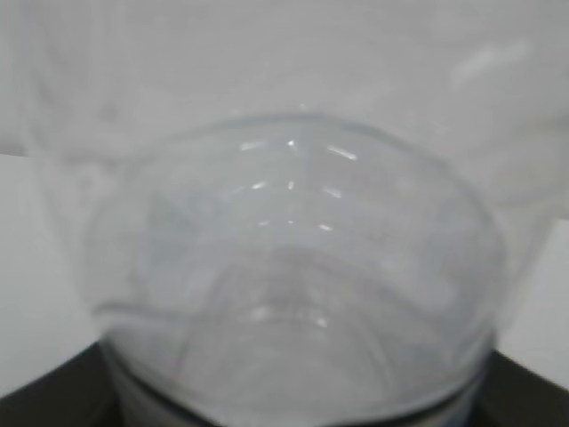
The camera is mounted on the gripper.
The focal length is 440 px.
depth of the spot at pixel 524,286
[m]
0.281 metres
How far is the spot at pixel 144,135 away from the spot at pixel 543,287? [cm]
33.0 centimetres
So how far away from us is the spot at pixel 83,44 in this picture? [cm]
35.6 centimetres
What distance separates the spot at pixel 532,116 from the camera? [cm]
33.8 centimetres
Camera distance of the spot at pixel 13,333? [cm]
23.8 centimetres
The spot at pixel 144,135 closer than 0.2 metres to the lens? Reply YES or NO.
NO
